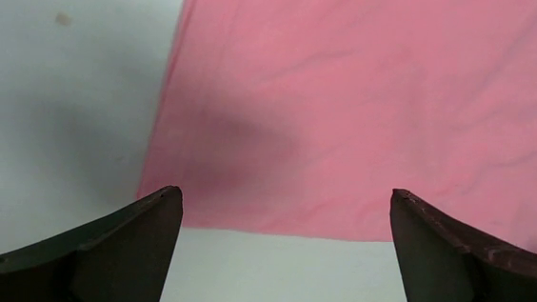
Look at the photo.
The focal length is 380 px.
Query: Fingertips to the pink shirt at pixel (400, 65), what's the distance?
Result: Approximately 14.6 cm.
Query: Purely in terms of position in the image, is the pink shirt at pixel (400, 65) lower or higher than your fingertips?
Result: Higher.
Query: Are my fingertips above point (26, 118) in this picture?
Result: No.
